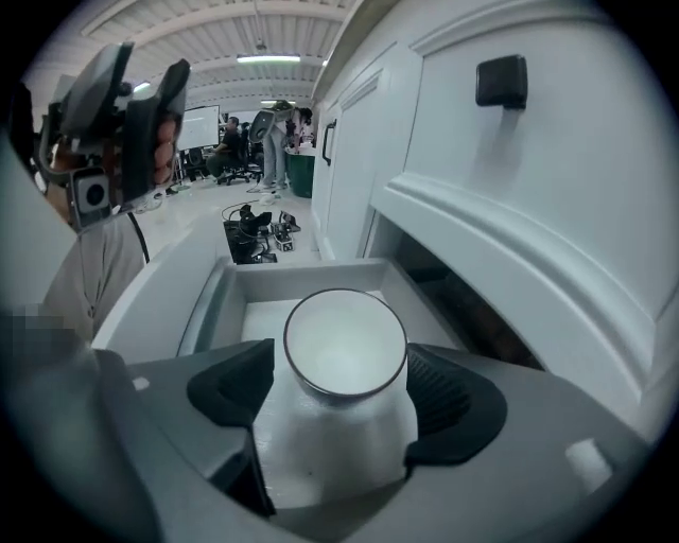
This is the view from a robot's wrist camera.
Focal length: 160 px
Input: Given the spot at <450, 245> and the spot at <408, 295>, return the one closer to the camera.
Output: the spot at <450, 245>
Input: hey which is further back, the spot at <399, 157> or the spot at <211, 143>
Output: the spot at <211, 143>
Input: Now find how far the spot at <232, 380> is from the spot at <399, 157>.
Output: 20.3cm
